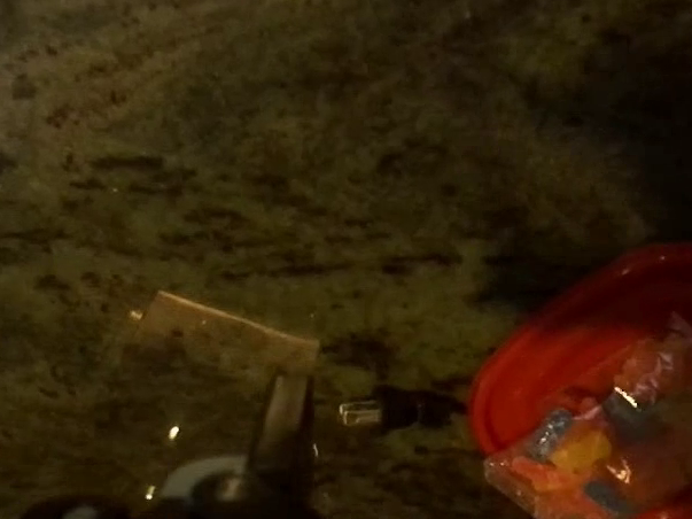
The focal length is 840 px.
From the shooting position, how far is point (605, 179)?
1.177 feet

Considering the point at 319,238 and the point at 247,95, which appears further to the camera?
the point at 319,238

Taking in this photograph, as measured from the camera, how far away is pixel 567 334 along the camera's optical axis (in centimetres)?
38.1

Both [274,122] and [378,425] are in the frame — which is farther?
[378,425]

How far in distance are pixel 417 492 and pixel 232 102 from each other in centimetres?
23.2

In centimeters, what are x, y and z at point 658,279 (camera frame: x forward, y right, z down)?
(36.4, 13.6, 0.9)

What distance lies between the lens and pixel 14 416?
1.487 feet

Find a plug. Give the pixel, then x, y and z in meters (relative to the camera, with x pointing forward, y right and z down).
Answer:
[401, 411], at (0.427, 0.028, 0.078)

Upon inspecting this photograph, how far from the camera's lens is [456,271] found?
386 mm

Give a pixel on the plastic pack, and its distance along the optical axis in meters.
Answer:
[629, 430], 0.384 meters

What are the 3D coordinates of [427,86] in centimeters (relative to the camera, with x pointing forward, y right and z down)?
(34.8, 3.3, -7.0)

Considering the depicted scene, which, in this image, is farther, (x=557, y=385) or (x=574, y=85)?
(x=557, y=385)

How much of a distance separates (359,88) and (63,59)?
122 mm

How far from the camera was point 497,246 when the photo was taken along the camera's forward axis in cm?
37.8

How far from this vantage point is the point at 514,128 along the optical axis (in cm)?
35.2

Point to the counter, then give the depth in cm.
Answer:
[36,204], 39.2 cm

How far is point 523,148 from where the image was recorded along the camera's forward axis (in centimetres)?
35.6

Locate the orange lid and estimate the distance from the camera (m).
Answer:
(589, 337), 0.380 m

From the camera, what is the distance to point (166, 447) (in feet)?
1.491

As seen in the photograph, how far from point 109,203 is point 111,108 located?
4.5 centimetres

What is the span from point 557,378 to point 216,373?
6.68 inches
